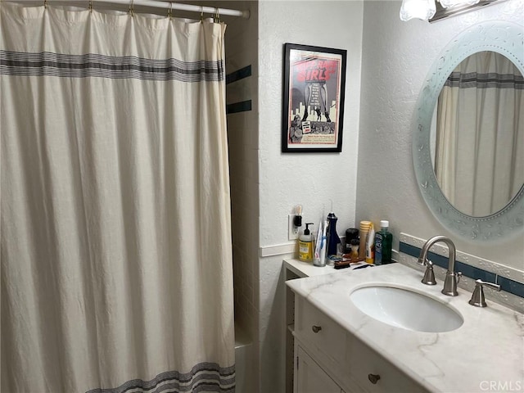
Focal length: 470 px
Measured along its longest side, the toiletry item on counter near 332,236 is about 25 cm.
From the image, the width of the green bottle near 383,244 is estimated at 7 cm.
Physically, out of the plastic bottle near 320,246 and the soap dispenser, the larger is the plastic bottle.
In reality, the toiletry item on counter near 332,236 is 6 cm wide.
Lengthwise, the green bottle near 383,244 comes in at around 20 cm.
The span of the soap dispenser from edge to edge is 6 cm.
